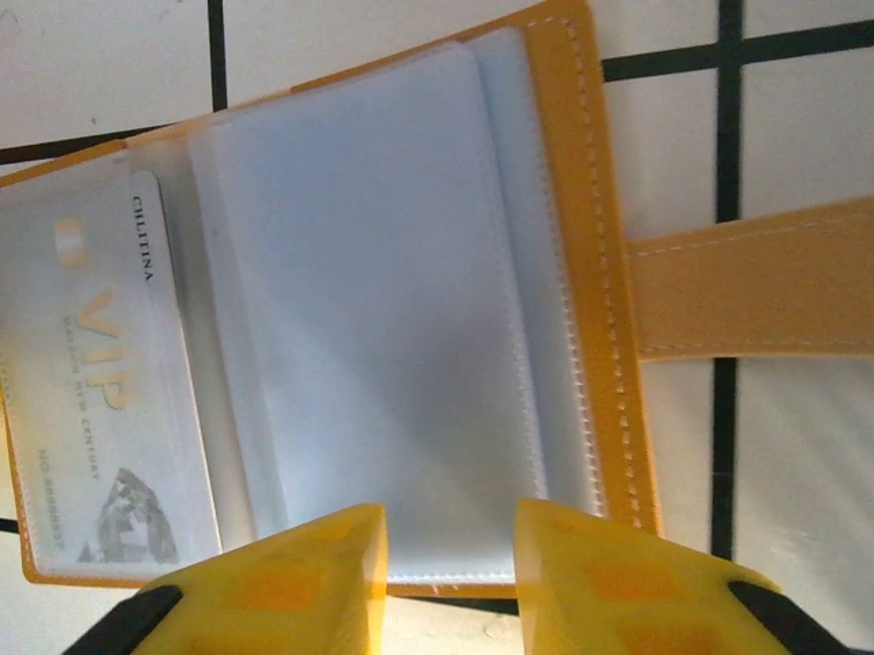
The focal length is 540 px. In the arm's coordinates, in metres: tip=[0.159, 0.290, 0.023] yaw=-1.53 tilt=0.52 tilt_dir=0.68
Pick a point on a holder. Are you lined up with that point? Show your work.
Holder: pixel (601, 273)
Going straight down, the gripper lands at: (462, 514)
Gap right in the image: about 0.025 m
Gap up in the image: about 0.043 m
Image right, in the arm's axes = (cos(yaw), sin(yaw)) = (cos(-1.53), sin(-1.53)) = (0.041, -0.999)
Image up, in the arm's axes = (-sin(yaw), cos(yaw)) = (0.999, 0.041)
Move = gap right * image right + gap up * image up = 0.025 * (0.041, -0.999) + 0.043 * (0.999, 0.041) = (0.044, -0.023) m
Target = tip + move = (0.159, 0.290) + (0.044, -0.023) = (0.203, 0.267) m
Distance to move = sqrt(0.044^2 + (-0.023)^2) = 0.050 m
Lined up (within 0.02 m)? 0.050 >= 0.02, so no
